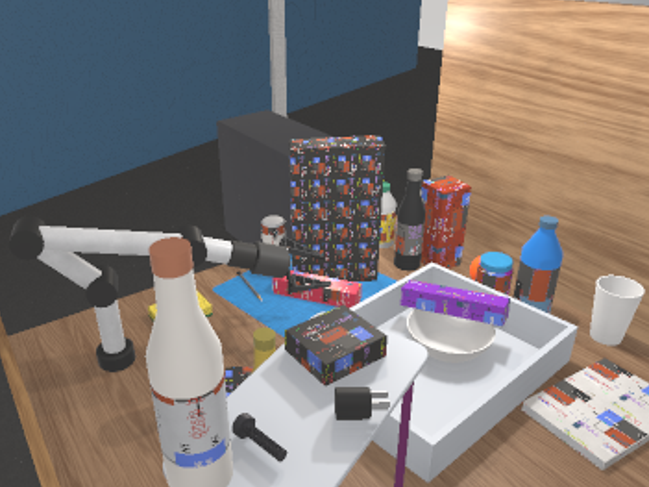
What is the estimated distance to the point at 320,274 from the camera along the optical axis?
131.9cm

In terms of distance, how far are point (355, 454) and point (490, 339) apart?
1.988ft

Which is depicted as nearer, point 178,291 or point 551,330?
point 178,291

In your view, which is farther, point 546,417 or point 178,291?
point 546,417

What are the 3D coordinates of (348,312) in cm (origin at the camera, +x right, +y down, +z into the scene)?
(2.6, 7.9, 69.1)

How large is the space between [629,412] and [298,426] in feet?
2.136

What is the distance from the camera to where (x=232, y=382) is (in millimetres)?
997

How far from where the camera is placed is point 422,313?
116.3cm

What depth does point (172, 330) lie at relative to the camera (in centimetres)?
42.2

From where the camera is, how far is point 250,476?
0.519m

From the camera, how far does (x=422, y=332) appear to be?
45.38 inches

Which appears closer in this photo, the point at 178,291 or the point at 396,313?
the point at 178,291

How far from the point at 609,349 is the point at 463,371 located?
0.925ft

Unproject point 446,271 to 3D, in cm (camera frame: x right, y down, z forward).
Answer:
(24.3, 5.7, 123.7)

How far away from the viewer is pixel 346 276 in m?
1.327

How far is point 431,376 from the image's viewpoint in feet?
3.492

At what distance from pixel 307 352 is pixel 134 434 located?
0.454 metres
